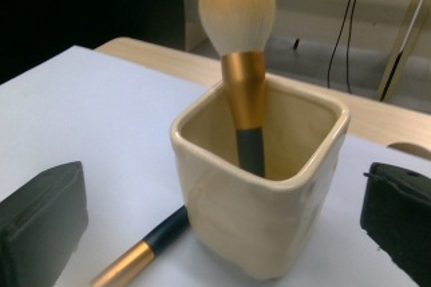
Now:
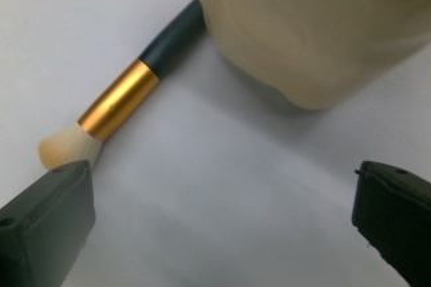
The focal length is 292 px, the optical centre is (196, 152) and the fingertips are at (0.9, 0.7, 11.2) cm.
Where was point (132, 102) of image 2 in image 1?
[133, 271]
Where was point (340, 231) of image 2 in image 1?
out of view
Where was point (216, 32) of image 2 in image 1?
[194, 225]
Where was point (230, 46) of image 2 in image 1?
[203, 232]
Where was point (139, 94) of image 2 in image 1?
[139, 265]
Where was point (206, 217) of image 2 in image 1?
out of view
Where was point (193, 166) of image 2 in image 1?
out of view
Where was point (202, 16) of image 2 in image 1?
[187, 216]
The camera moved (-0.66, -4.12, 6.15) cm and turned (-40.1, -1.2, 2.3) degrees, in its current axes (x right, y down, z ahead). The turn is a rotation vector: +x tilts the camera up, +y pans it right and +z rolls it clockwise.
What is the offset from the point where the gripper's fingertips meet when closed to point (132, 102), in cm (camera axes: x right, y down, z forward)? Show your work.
Match in image 1: (133, 271)
Lens distortion: small
With the camera's turn undone = (133, 271) rotated by (40.1, 1.2, -2.3) degrees = (142, 60)
Disparity in y = 60 - 102 = -42 px
Pixels from centre = 60 - 152 = -92 px
Depth = (focal length * move down - pixels from centre * move ahead) / disparity = (292 * (-4.12) - (-92) * 6.15) / (-42) = (-1203.04 - (-565.8)) / (-42) = -637.24 / (-42) = 15.2 cm
Right of the camera = (x - centre x) * depth / focal length = (132 - 196) * 15.2 / 292 = -3.3 cm
Down from the camera = (y - centre y) * depth / focal length = (102 - 152) * 15.2 / 292 = -2.6 cm
From the fingertips = (right, down, depth) - fingertips = (-3.3, -2.6, 15.2) - (0.9, 0.7, 11.2) = (-4.2, -3.3, 4.0) cm
Would the fingertips close on that exact spot? no
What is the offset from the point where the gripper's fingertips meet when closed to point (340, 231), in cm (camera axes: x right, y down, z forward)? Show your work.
Match in image 1: out of view, so can't triangulate
Depth: about 14.4 cm
Right of the camera = (x - centre x) * depth / focal length = (340 - 196) * 14.4 / 292 = 7.1 cm
Down from the camera = (y - centre y) * depth / focal length = (231 - 152) * 14.4 / 292 = 3.9 cm
From the fingertips = (right, down, depth) - fingertips = (7.1, 3.9, 14.4) - (0.9, 0.7, 11.2) = (6.2, 3.2, 3.2) cm
Would the fingertips close on that exact spot? no
